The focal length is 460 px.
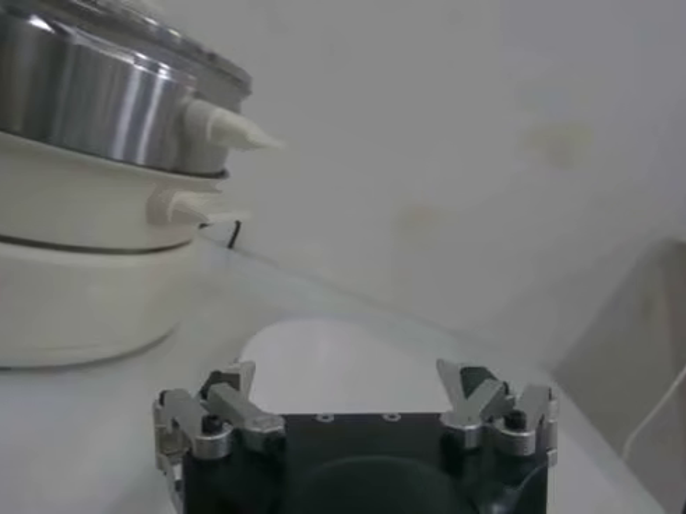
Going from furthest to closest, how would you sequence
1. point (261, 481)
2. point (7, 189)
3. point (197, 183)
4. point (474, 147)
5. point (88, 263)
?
point (474, 147)
point (197, 183)
point (88, 263)
point (7, 189)
point (261, 481)

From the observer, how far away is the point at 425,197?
2.287 feet

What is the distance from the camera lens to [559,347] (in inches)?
28.54

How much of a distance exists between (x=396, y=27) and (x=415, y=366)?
46.9 centimetres

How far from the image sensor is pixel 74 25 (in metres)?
0.23

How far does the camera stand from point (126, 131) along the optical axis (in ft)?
0.87

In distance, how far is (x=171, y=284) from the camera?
0.35 m

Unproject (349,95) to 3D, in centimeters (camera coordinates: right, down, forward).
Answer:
(1.0, -23.5, 67.7)

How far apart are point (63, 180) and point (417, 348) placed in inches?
17.77

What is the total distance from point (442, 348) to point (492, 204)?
228mm

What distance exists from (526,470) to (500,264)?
0.60 m

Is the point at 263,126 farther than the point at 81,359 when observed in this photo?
Yes

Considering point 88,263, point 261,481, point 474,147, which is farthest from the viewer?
point 474,147

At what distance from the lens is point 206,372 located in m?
0.36

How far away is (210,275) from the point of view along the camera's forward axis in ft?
1.91

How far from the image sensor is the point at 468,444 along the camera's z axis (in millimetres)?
147

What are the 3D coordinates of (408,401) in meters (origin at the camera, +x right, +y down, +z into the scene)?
(0.060, 0.133, 0.428)

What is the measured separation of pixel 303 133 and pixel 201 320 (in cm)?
35.1

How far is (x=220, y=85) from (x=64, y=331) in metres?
0.19

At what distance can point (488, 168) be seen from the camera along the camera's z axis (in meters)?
0.69

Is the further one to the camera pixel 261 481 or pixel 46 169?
pixel 46 169

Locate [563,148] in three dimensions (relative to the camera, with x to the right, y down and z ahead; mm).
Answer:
(317, -155, 675)

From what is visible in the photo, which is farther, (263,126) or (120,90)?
(263,126)
